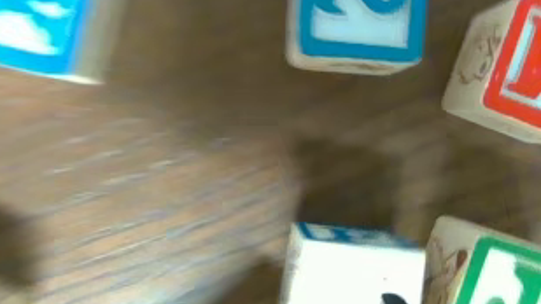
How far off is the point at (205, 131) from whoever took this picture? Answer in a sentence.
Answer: From the lens, the point at (205, 131) is about 16.4 cm away.
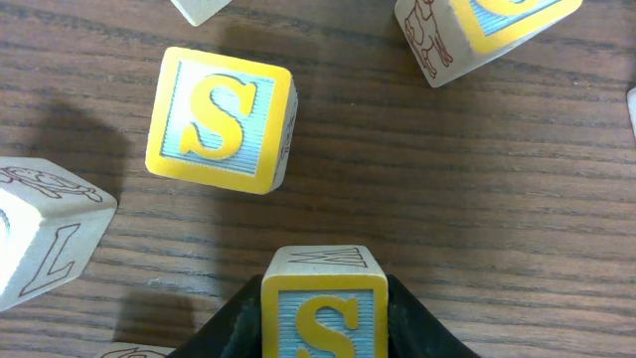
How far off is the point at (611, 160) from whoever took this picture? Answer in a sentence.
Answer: From the lens, the point at (611, 160) is about 10.6 cm away.
